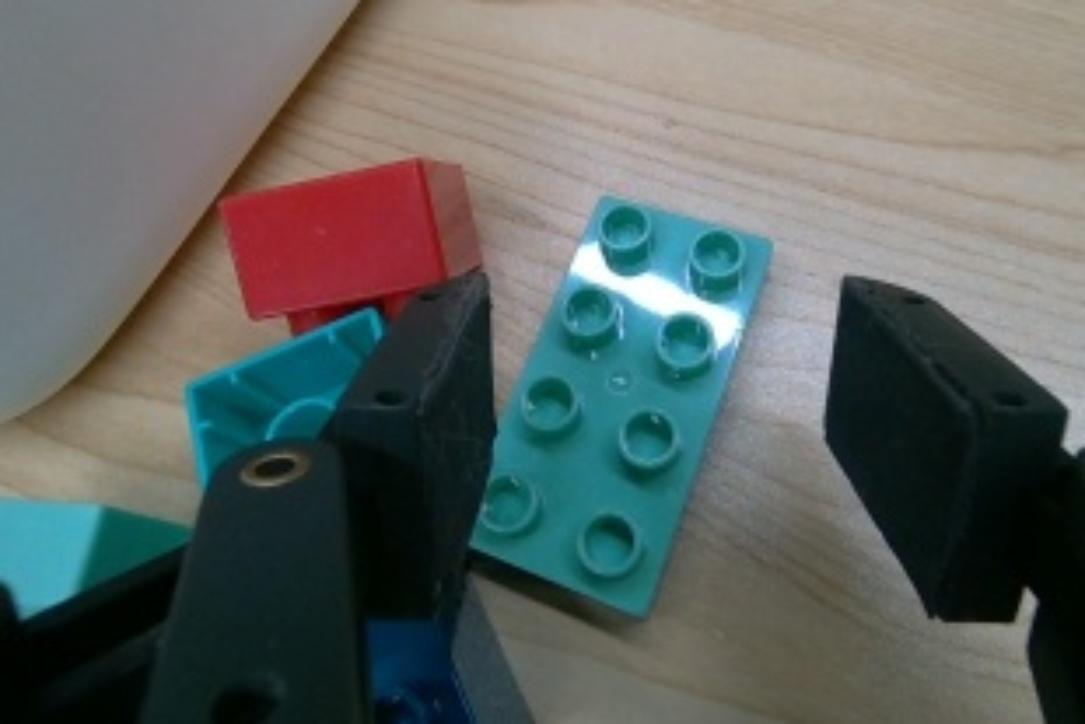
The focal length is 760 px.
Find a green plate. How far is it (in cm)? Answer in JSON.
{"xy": [624, 400], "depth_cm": 11.9}
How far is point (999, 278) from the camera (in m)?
0.130
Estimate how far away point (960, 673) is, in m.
0.107
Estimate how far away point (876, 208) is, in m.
0.138
